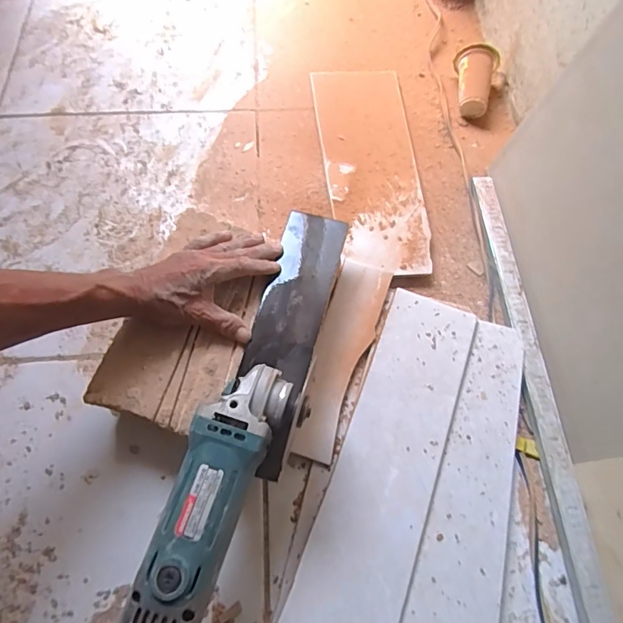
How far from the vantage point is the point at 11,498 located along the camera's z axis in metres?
0.474

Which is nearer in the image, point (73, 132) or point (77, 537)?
point (77, 537)

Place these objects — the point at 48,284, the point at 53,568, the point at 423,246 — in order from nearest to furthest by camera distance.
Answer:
the point at 48,284 → the point at 53,568 → the point at 423,246

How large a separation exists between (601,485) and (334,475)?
0.898ft

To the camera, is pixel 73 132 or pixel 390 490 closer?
pixel 390 490

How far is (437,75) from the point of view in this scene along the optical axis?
30.47 inches

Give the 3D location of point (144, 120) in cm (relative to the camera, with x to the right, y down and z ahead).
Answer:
(-26.6, -30.3, 71.1)

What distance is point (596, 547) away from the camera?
1.489ft

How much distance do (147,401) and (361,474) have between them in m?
0.229

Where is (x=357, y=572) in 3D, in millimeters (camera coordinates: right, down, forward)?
(44, 249, 427)

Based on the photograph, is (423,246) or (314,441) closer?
(314,441)

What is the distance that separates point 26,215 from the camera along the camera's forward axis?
2.046ft

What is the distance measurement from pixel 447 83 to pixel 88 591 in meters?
0.866

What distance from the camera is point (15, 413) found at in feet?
1.667

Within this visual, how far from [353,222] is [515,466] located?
36.2 cm

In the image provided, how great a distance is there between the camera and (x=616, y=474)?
1.449ft

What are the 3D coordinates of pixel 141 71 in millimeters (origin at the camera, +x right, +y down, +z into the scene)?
(-288, -406, 757)

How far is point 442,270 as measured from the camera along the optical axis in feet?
2.001

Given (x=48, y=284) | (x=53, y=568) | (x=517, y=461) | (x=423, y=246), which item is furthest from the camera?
(x=423, y=246)

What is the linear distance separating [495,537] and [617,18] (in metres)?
0.557

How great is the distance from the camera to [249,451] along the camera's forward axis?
1.179 ft

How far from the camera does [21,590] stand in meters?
0.440

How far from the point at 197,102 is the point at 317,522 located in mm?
654
